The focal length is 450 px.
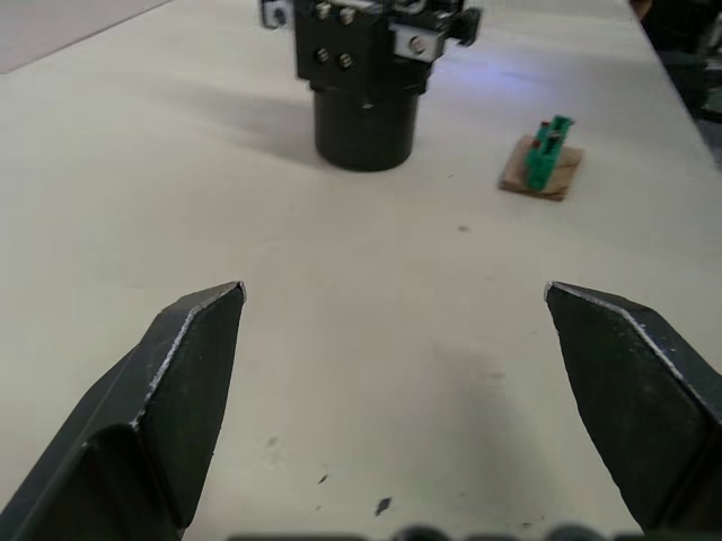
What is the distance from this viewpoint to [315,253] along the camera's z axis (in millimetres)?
162

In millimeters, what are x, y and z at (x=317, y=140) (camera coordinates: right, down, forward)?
(-21, -61, 210)

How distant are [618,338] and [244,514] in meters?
0.085

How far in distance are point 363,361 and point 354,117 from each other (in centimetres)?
10.8

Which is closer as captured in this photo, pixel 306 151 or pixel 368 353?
pixel 368 353

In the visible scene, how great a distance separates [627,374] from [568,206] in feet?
0.419

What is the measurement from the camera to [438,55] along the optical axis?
0.166m

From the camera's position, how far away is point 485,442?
109 mm

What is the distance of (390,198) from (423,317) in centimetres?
6.7

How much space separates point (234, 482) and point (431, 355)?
0.061 metres

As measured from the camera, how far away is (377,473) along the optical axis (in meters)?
0.104

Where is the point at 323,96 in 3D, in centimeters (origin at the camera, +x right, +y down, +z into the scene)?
(-1.7, -7.3, 18.8)

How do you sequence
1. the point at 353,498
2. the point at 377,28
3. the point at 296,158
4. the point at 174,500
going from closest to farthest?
the point at 174,500 < the point at 353,498 < the point at 377,28 < the point at 296,158

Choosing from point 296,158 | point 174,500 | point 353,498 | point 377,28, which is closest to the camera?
point 174,500

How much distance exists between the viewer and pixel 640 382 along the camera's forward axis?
0.068 meters

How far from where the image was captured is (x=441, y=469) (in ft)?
0.345

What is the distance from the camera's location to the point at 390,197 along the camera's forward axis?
0.622 ft

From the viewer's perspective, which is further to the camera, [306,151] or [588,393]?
[306,151]

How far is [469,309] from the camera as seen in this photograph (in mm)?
141

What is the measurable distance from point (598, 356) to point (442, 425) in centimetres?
4.7

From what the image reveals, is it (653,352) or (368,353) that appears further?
(368,353)

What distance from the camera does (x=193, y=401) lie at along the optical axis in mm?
71

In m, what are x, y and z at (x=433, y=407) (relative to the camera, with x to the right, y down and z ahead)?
(0.019, 0.036, 0.117)
